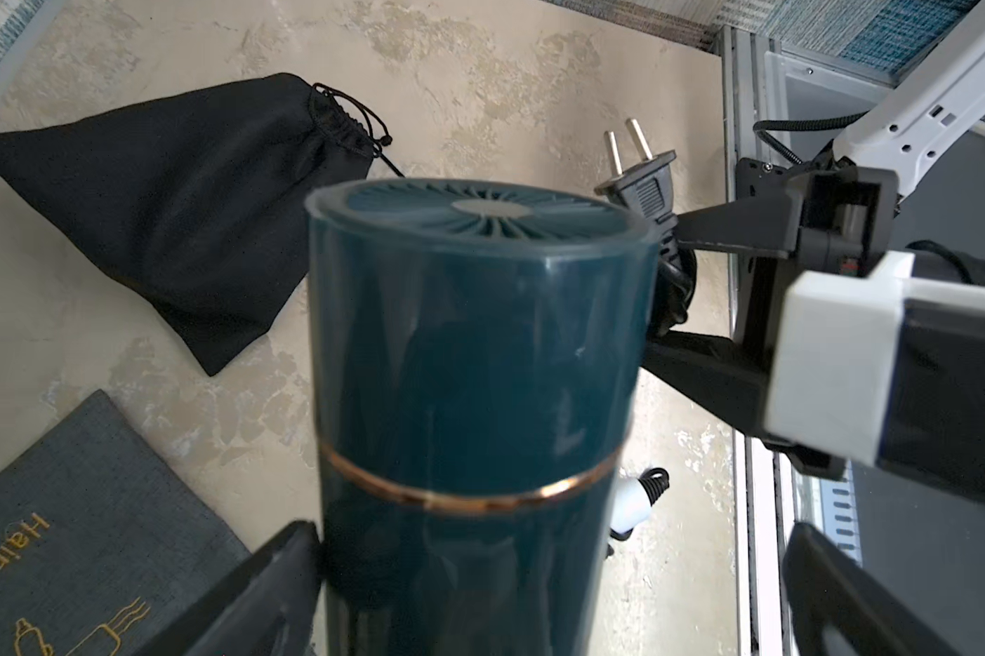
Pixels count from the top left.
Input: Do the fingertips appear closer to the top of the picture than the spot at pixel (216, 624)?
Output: Yes
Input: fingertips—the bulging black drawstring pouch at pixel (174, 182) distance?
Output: Approx. 37.6 cm
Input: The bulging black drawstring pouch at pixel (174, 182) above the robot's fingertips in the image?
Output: Yes
